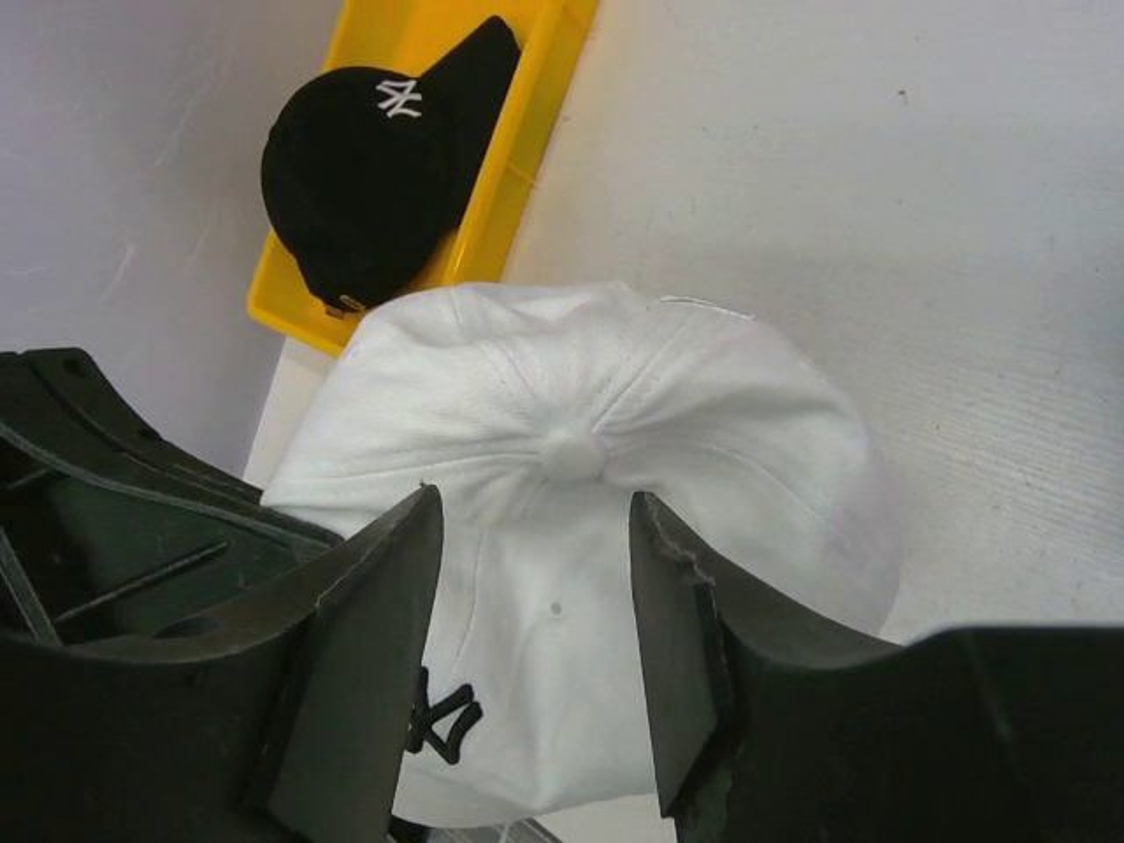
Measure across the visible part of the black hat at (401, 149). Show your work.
Real size ≈ 15.5 cm
Edges: (374, 68), (437, 254)
Apparent size = √((437 - 374)² + (254 - 68)²) = 196 px
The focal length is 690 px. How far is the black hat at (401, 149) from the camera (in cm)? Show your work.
Distance = focal length · real size / apparent size = 690 · 15.5 / 196 = 54.6 cm
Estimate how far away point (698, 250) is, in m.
0.472
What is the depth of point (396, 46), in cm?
65.4
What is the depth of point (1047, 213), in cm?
36.4
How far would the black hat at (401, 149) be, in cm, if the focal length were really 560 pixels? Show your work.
Distance = focal length · real size / apparent size = 560 · 15.5 / 196 = 44.3 cm
